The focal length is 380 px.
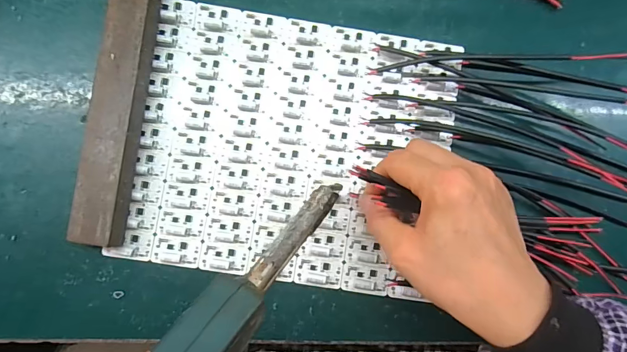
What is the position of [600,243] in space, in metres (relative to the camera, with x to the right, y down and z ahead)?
(0.222, 0.052, 0.295)

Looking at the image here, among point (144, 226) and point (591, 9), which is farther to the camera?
point (591, 9)

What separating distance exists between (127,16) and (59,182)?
0.130m

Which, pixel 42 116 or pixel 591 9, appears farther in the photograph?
pixel 591 9

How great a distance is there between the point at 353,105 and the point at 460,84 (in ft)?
0.284

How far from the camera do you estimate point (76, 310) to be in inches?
10.70

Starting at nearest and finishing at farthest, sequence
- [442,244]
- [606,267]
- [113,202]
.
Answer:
[442,244] → [113,202] → [606,267]

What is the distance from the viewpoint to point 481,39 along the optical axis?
0.309 metres

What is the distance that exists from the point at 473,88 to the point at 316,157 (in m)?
0.134

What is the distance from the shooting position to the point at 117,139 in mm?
262

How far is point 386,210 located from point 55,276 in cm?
24.1

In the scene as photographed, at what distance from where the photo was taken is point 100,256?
0.276 meters

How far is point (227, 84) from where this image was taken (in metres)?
0.293

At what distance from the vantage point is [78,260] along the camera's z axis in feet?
0.899

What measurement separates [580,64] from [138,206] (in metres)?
0.360

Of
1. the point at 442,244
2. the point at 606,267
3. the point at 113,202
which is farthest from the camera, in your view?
the point at 606,267

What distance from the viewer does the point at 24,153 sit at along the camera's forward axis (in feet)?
0.917

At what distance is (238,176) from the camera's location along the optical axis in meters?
0.286

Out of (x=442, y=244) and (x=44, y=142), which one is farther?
(x=44, y=142)

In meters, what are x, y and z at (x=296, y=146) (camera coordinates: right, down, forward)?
(-0.013, -0.022, 0.289)

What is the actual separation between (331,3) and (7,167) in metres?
0.274

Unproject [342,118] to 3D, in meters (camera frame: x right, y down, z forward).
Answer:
(0.023, -0.044, 0.293)

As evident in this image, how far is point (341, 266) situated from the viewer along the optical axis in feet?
0.929
